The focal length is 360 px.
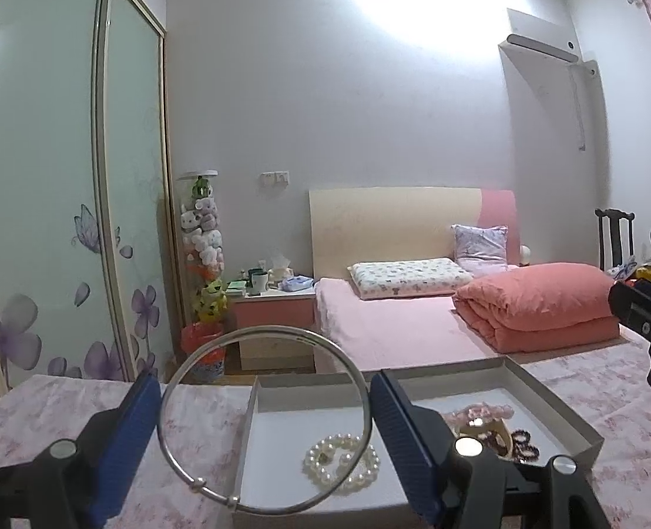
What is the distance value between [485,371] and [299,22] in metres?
2.450

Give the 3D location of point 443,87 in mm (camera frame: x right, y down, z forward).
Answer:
(859, -1222, 2218)

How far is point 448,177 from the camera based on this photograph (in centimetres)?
230.5

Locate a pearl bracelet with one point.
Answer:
(341, 461)

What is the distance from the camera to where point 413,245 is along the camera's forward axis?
2.265 m

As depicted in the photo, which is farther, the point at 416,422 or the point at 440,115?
the point at 440,115

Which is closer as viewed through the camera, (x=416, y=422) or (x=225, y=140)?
(x=416, y=422)

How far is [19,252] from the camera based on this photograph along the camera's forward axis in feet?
2.534

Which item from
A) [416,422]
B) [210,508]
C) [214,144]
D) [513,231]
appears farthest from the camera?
[513,231]

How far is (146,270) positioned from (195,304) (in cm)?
43.8

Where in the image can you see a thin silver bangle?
(264, 421)

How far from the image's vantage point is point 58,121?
0.956m

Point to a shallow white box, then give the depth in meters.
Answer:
(556, 403), 0.311 meters

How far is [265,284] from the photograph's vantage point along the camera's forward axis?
6.752 feet

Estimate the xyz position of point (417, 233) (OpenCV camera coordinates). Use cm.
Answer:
(59.2, -19.9, 226.1)

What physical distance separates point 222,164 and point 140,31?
40.45 inches

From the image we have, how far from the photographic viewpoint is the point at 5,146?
2.251 feet

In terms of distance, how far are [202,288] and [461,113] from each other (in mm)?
2093

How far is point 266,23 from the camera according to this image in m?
2.045

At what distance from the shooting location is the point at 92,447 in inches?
2.51
